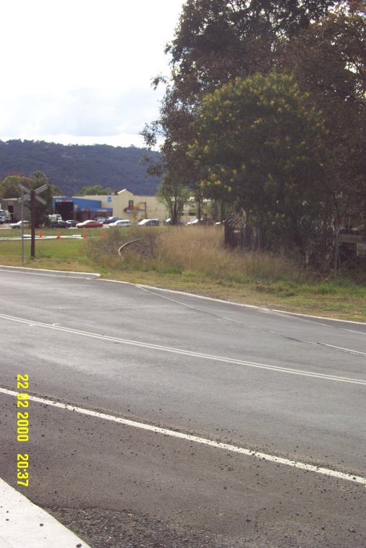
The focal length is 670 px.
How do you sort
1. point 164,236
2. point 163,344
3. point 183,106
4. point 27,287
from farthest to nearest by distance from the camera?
point 183,106, point 164,236, point 27,287, point 163,344

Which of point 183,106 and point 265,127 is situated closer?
point 265,127

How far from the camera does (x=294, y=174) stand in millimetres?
23453

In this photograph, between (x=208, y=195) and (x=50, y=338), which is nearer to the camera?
(x=50, y=338)

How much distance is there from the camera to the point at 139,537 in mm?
4125

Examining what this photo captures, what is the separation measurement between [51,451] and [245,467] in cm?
163

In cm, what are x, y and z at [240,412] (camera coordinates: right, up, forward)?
(60, -142, 686)

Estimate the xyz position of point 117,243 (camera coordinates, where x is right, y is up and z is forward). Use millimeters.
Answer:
(-3564, 1676, 36188)

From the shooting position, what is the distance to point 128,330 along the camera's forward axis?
12133mm

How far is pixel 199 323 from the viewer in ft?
43.9

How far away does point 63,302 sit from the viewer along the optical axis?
1603 centimetres

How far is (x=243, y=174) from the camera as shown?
2347 centimetres

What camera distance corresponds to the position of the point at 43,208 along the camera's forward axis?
247ft

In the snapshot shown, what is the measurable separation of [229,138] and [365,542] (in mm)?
20965

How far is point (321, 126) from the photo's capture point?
76.1ft

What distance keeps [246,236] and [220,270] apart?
513 cm

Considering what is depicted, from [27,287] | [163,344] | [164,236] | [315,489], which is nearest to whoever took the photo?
[315,489]

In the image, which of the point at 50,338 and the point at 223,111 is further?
the point at 223,111

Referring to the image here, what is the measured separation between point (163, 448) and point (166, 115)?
3271 cm

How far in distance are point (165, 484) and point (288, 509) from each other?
0.94 m

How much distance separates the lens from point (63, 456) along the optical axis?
5.51m

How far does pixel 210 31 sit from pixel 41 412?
110 feet

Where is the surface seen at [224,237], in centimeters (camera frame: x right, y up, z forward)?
(178, 156, 2861)
